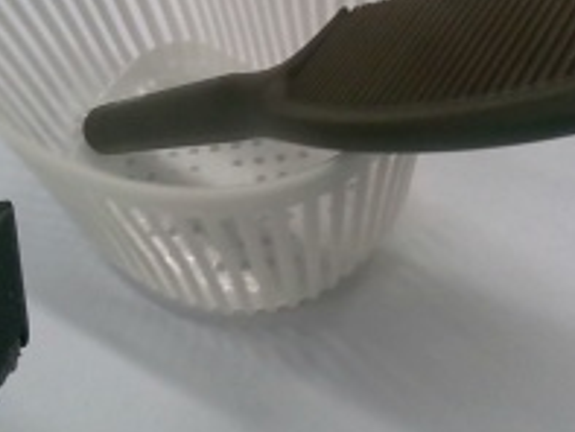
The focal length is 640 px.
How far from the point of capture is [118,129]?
8.05 inches

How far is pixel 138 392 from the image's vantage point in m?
0.206

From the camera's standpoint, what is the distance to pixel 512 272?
21.3cm

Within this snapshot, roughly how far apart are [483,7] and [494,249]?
11.1 cm

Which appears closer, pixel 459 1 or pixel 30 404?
pixel 459 1

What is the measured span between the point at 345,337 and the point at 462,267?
0.046m

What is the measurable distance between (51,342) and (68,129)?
7.7 centimetres

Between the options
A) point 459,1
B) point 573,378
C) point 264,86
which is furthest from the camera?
point 573,378

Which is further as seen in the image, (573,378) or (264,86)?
(573,378)

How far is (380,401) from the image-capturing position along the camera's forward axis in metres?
0.198

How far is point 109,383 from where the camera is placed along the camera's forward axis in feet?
0.682

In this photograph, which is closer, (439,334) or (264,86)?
(264,86)

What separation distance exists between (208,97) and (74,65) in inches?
3.41

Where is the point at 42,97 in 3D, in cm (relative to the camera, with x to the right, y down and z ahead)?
(-8.5, -4.1, 21.5)

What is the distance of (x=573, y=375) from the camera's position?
197mm

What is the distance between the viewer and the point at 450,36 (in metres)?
0.123

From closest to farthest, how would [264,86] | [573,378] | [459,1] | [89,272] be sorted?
[459,1]
[264,86]
[573,378]
[89,272]

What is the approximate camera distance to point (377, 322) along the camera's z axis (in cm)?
20.9

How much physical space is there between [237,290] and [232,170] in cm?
6.3

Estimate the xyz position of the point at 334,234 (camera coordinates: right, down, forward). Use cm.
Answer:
(1.2, 0.5, 16.8)

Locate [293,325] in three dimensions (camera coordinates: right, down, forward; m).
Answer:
(0.002, 0.036, 0.211)

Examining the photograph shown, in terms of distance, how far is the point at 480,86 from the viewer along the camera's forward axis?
4.12 inches
